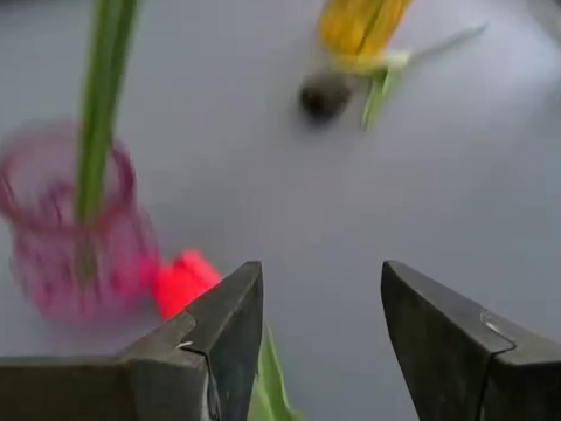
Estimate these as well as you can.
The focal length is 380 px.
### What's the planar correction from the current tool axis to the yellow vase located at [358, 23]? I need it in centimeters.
It's 4.8 cm right and 9.7 cm up.

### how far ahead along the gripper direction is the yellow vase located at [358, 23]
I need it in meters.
Close to 0.253 m.

